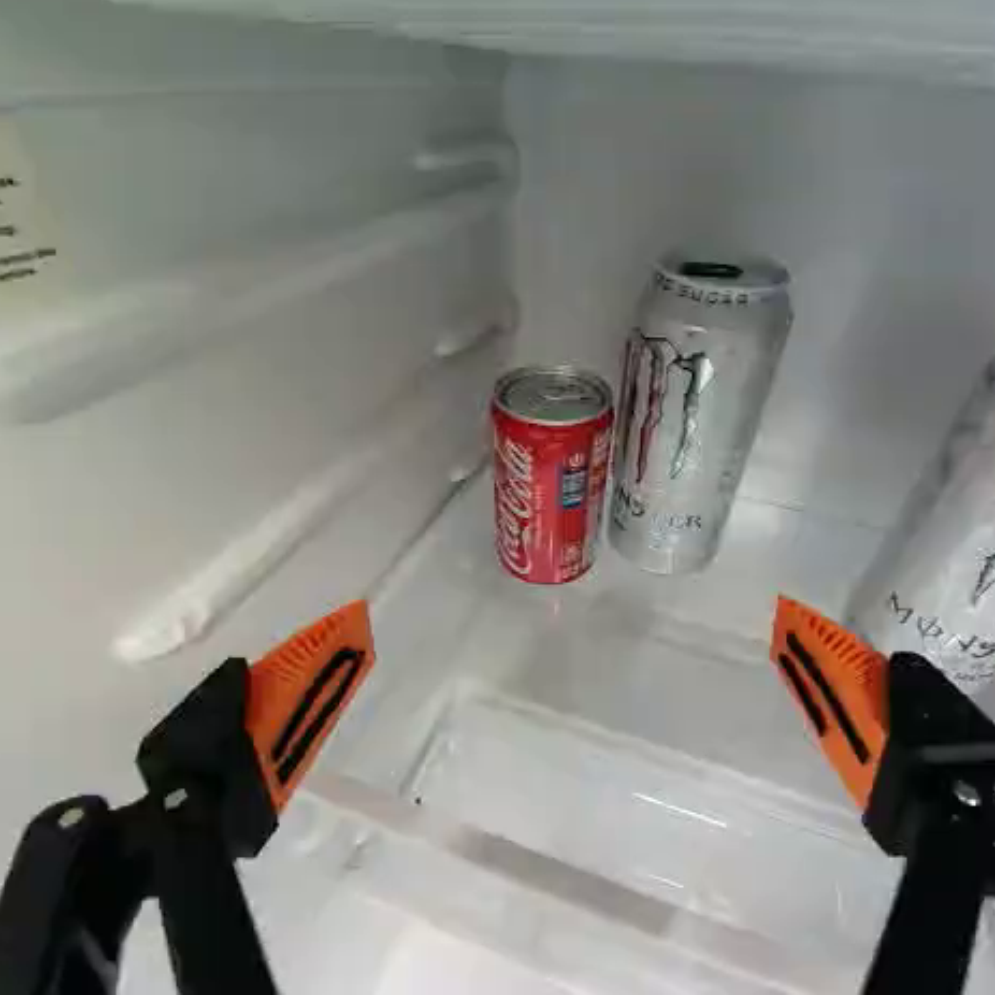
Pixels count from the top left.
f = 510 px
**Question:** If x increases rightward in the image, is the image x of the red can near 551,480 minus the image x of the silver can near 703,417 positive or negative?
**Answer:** Negative.

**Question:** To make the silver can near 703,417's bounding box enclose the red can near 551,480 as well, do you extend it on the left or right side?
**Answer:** Left.

